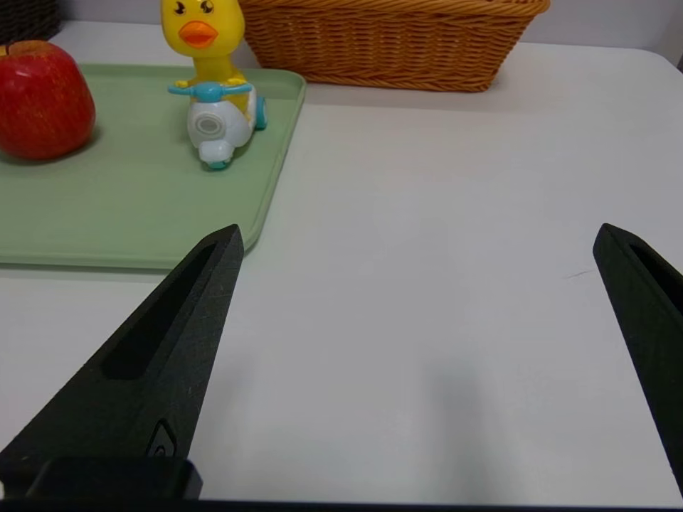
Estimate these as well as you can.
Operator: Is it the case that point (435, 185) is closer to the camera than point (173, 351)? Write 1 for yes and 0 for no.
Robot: 0
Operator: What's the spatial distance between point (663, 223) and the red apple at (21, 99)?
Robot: 43 cm.
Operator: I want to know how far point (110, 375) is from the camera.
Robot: 8 cm.
